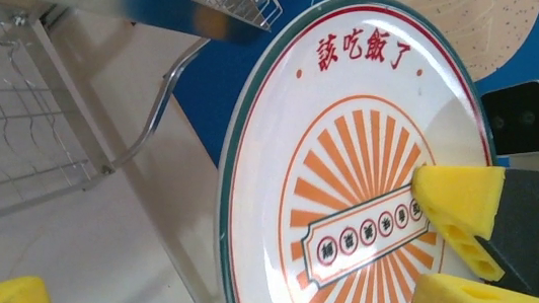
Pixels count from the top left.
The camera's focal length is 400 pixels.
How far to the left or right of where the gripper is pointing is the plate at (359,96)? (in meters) right by 0.055 m
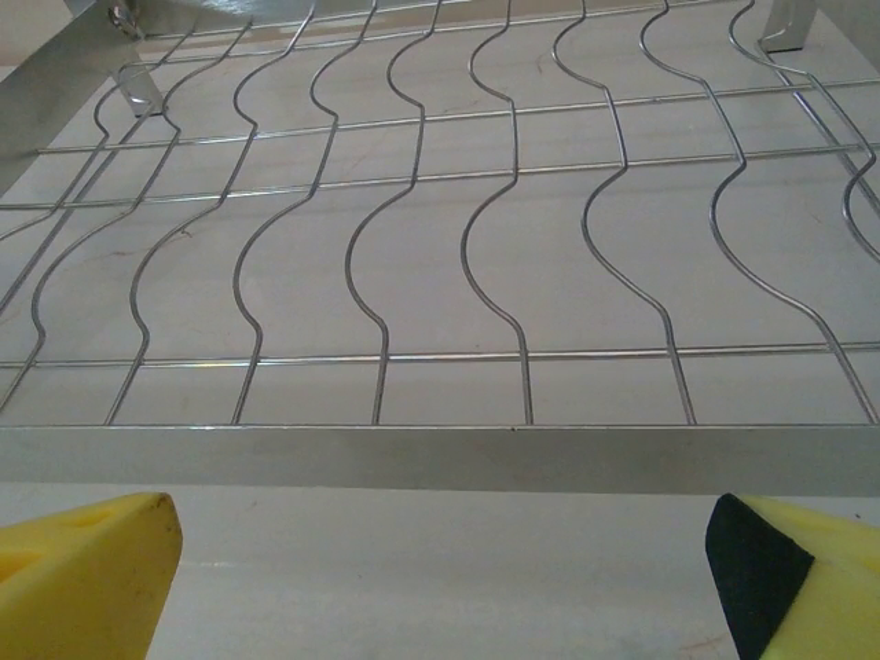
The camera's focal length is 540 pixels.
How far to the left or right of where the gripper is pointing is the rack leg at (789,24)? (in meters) right by 0.174 m
